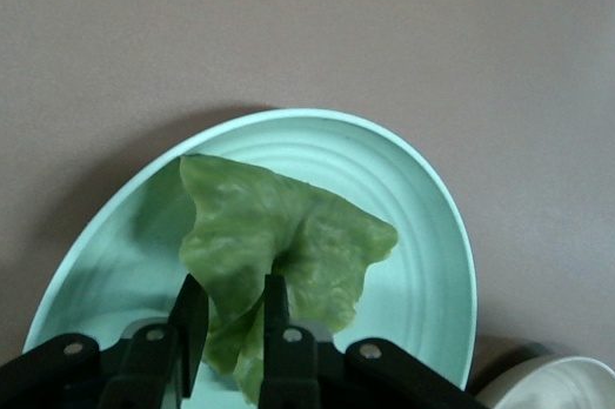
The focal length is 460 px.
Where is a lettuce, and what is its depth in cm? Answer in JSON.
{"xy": [273, 249], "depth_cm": 15.0}
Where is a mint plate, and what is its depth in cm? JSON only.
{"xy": [426, 245], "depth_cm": 22.2}
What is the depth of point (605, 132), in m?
0.31
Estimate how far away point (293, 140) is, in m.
0.18
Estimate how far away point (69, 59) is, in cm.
15.8
